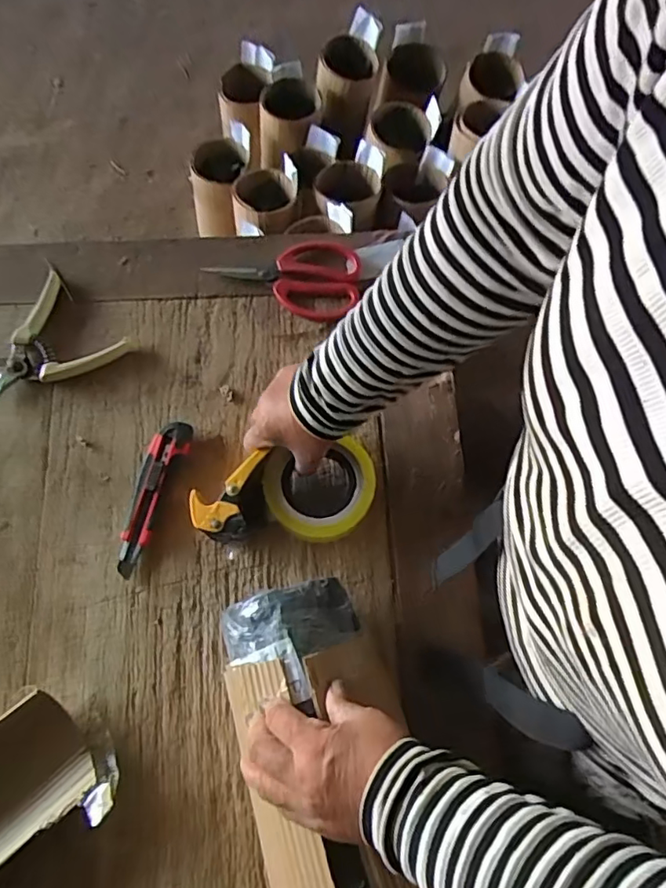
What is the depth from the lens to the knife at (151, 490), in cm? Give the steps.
Edge pixels: (183, 422), (117, 572)
Physical size across the view ≈ 17.5 cm
Apparent size = √((183 - 117)² + (572 - 422)²) = 164 px
Focal length ≈ 570 px
Distance from the camera = focal length × physical size / apparent size = 570 × 17.5 / 164 = 60.8 cm
